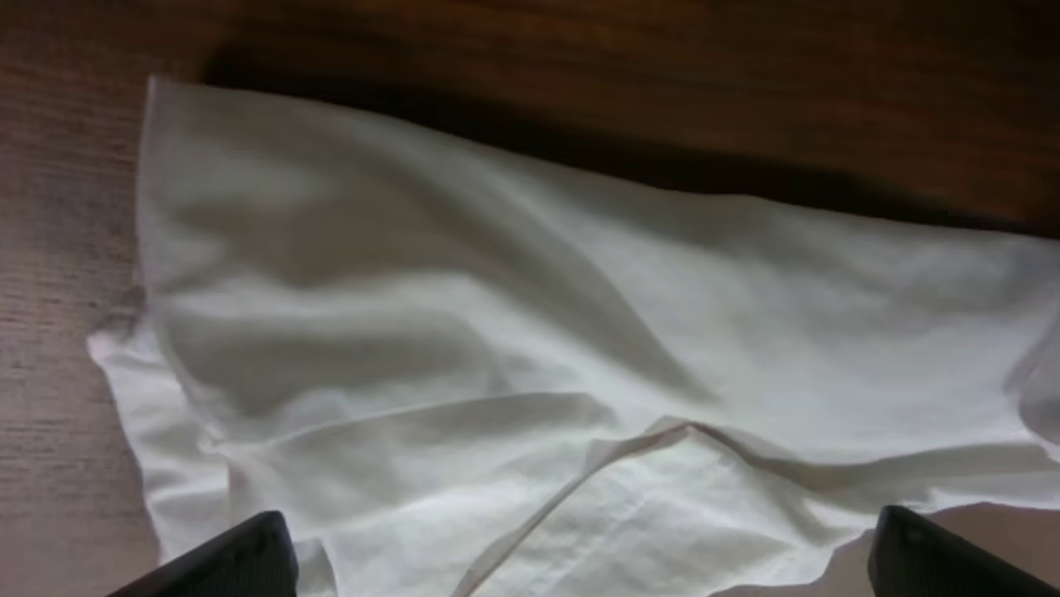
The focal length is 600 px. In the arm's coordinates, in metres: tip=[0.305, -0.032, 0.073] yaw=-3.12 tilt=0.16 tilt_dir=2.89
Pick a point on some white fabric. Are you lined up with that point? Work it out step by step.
White fabric: pixel (575, 390)
Spot straight below the gripper: (546, 347)
Offset right in the picture ≈ 0.008 m
Offset up in the picture ≈ -0.015 m
Picture right, in the arm's axes = (cos(yaw), sin(yaw)) = (cos(-3.12), sin(-3.12)) = (-1.000, -0.022)
Picture up, in the arm's axes = (-sin(yaw), cos(yaw)) = (0.022, -1.000)
Move = offset right × picture right + offset up × picture up = 0.008 × (-1.000, -0.022) + (-0.015) × (0.022, -1.000) = (-0.008, 0.015) m
Goal = tip + move = (0.305, -0.032) + (-0.008, 0.015) = (0.297, -0.017) m
Distance to move = √((-0.008)² + 0.015²) = 0.017 m
Lined up (within 0.02 m)? 0.017 < 0.02, so yes
